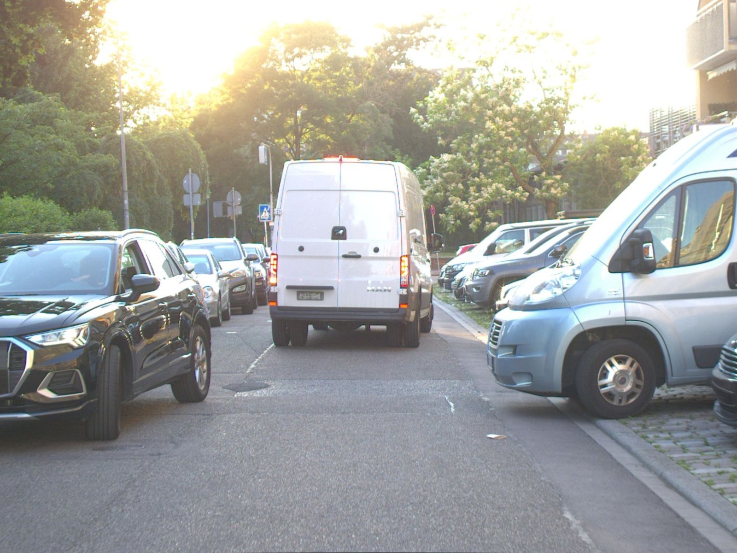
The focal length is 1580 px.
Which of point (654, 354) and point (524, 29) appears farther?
point (524, 29)

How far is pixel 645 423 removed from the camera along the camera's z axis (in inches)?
497

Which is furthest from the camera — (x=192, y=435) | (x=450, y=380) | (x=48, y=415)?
(x=450, y=380)

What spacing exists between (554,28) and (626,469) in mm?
65396

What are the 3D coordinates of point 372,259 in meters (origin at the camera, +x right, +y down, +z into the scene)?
(0.06, -0.23, 21.02)

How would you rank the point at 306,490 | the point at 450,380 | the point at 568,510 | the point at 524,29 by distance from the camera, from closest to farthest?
the point at 568,510 < the point at 306,490 < the point at 450,380 < the point at 524,29

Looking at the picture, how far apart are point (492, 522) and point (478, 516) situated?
0.45 ft

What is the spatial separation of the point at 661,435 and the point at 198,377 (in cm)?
446

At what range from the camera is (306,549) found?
295 inches

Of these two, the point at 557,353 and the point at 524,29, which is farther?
the point at 524,29

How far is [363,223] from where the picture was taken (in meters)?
21.0

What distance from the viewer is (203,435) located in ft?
38.9

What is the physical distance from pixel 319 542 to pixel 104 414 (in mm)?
4188

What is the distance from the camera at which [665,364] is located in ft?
42.8

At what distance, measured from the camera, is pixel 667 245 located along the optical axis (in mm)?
12641

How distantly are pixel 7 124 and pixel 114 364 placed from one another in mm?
34269

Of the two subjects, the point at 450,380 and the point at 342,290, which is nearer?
the point at 450,380

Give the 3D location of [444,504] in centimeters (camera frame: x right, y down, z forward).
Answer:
(42, 126, 878)

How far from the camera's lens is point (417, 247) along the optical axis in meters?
21.0

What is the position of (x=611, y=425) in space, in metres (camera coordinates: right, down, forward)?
(1.96, 1.19, 12.70)

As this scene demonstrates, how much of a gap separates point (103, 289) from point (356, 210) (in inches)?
361

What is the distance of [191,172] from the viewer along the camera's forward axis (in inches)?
2250

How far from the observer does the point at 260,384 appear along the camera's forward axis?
1631 centimetres
